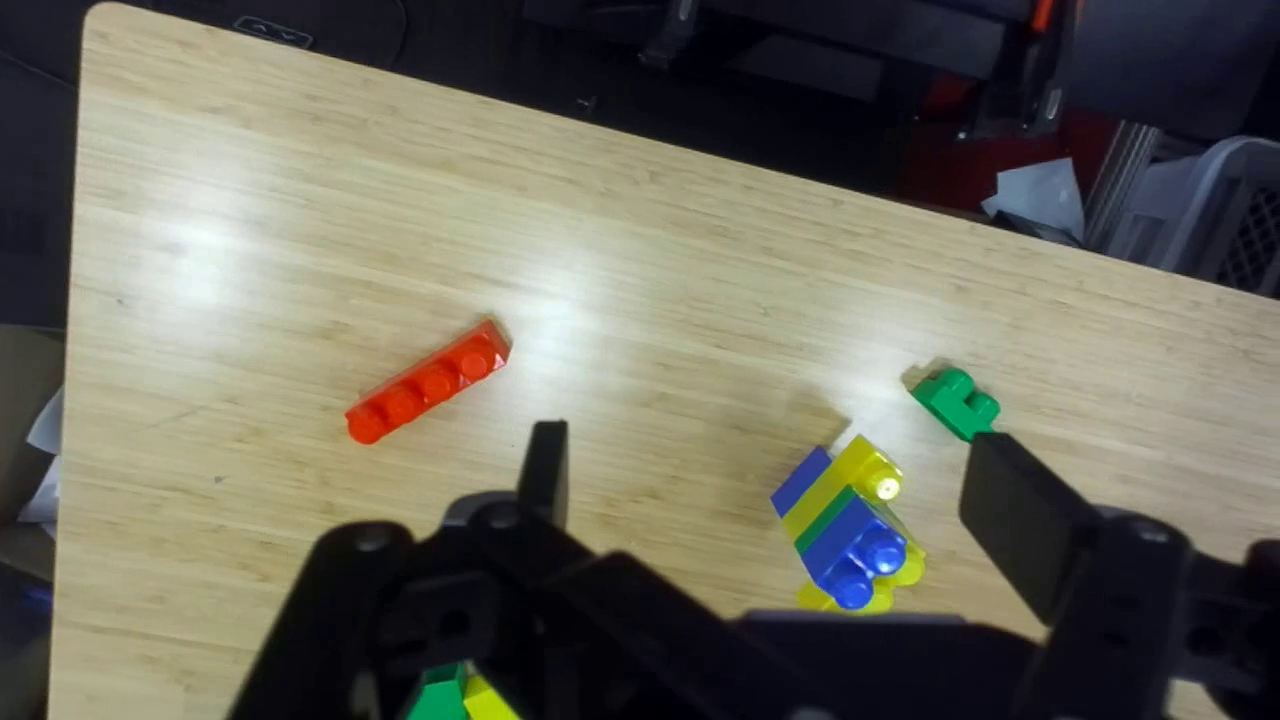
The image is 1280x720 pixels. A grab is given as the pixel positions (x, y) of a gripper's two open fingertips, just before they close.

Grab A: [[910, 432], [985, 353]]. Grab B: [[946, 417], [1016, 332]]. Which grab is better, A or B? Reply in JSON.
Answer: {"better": "A", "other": "finger_hits_object"}

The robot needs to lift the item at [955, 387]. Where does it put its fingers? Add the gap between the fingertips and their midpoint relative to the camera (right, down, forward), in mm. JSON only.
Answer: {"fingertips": [[920, 422], [969, 360]], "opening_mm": 65, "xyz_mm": [257, 24, 618]}

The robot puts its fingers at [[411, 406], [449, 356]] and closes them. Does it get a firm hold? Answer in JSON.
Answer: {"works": false, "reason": "too_narrow"}

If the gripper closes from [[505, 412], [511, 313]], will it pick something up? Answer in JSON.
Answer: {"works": false, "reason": "slips"}

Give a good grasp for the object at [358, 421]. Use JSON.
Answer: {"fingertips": [[411, 354], [449, 408]]}

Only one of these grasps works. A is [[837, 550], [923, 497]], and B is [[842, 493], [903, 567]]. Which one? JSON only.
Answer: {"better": "B", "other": "finger_hits_object"}

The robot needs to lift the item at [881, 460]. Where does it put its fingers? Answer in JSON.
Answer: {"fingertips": [[804, 585], [897, 508]]}

